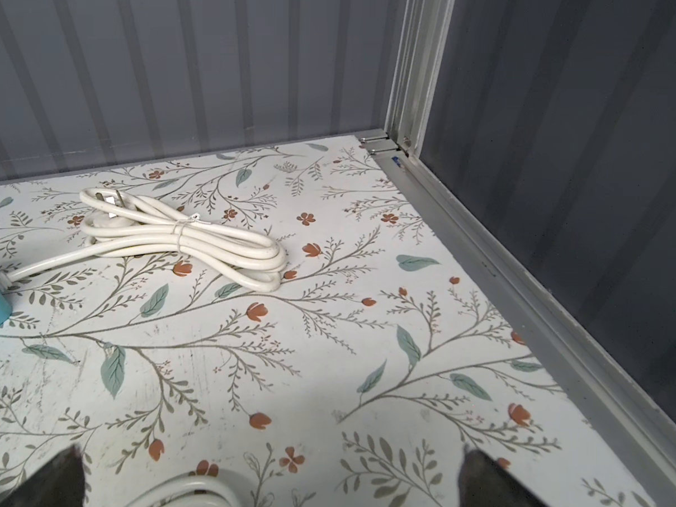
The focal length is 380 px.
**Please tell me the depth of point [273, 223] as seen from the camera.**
13.1 inches

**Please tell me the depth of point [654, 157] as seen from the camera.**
10.6 inches

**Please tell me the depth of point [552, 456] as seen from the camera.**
8.5 inches

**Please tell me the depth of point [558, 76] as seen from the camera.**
12.7 inches

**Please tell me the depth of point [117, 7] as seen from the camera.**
13.1 inches

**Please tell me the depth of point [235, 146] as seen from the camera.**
18.3 inches

